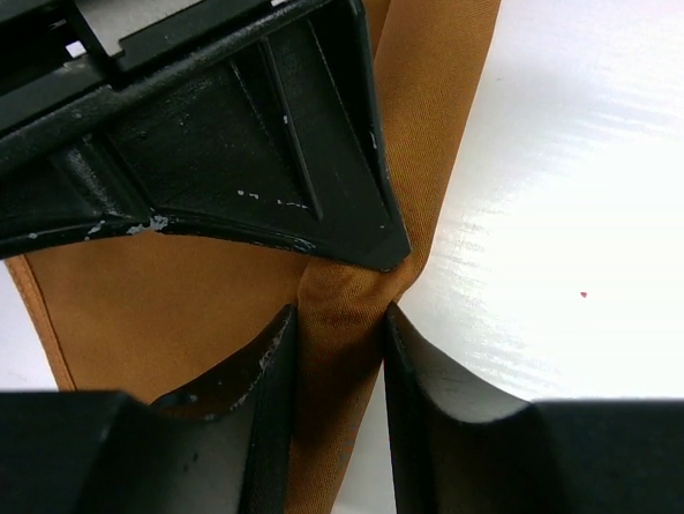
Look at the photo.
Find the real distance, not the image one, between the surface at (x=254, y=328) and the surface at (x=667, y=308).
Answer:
13.7 cm
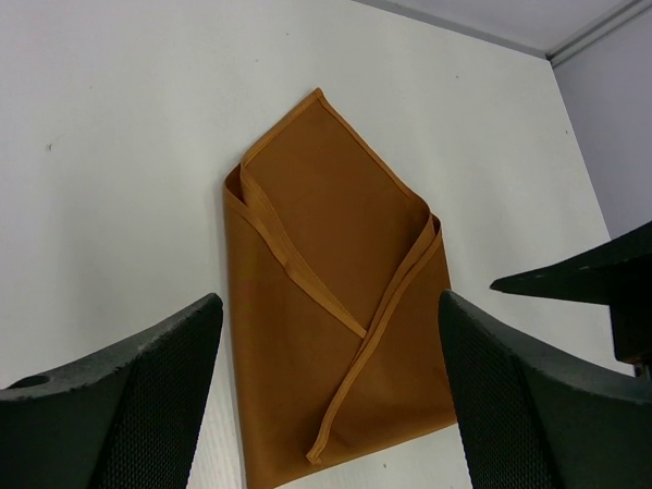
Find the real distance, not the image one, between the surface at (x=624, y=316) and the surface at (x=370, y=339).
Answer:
19.6 cm
